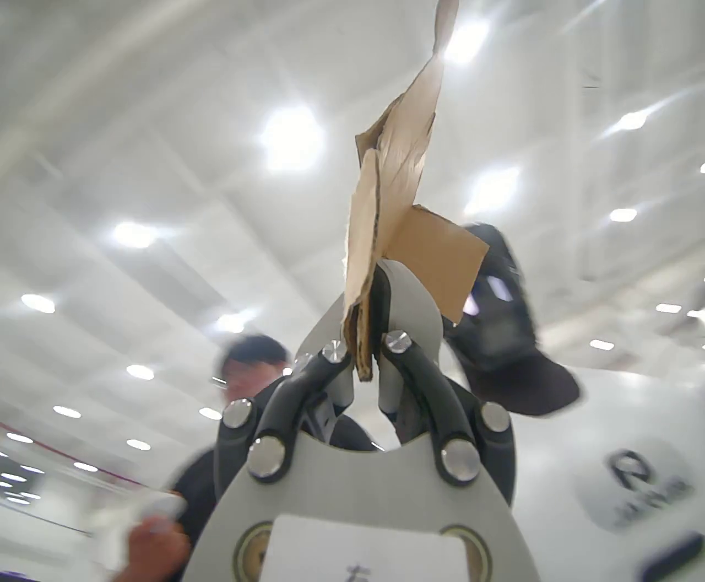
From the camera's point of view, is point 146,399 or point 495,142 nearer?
point 495,142

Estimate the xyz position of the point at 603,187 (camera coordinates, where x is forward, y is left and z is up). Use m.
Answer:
(4.779, -4.374, 1.734)

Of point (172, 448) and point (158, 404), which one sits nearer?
point (158, 404)

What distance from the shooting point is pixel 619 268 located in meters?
5.548

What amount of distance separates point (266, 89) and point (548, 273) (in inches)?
240.57

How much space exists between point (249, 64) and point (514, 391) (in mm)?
5037

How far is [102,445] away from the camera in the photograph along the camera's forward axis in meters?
5.367

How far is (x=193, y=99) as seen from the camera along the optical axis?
362.2cm

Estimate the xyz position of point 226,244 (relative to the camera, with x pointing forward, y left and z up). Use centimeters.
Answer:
(438.7, 238.0, 61.7)

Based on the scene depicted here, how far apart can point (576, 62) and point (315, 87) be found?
4.119 meters

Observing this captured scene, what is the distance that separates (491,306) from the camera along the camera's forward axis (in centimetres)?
38.9

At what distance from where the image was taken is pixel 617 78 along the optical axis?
4.047m

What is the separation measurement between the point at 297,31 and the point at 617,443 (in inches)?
205.07

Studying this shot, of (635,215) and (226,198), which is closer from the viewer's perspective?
(226,198)

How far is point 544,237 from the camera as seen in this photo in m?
5.079

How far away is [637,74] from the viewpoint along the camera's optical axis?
4.027m

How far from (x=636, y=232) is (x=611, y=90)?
286.9 centimetres

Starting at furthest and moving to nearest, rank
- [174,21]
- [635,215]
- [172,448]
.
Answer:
[172,448] > [635,215] > [174,21]

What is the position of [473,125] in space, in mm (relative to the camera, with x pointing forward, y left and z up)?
(4152, -1704, 2458)

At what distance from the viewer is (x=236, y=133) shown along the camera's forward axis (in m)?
3.920

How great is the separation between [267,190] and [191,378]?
4.115m

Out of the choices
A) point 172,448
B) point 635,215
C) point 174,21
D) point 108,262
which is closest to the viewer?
point 174,21

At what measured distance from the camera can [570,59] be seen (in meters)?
3.917
